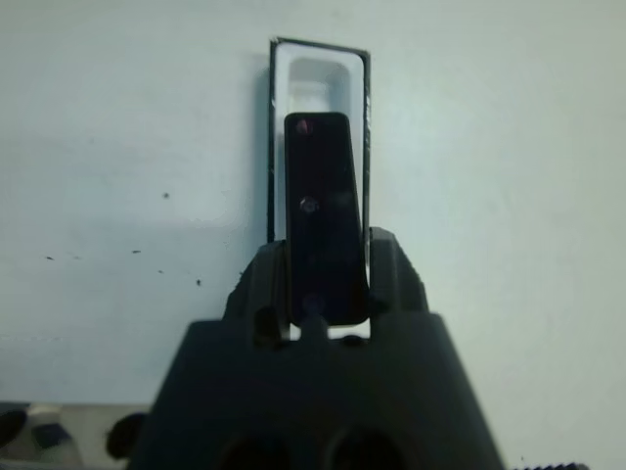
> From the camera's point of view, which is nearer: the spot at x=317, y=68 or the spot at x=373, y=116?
spot at x=317, y=68
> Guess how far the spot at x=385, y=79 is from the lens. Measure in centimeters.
16.8
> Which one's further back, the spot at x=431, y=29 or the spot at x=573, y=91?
spot at x=573, y=91
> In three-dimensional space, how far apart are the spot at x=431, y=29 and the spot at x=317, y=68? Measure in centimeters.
8.9
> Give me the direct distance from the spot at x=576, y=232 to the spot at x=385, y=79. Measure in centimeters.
17.1
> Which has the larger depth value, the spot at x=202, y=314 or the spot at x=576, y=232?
spot at x=576, y=232
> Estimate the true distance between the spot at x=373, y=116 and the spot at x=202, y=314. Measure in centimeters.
14.2
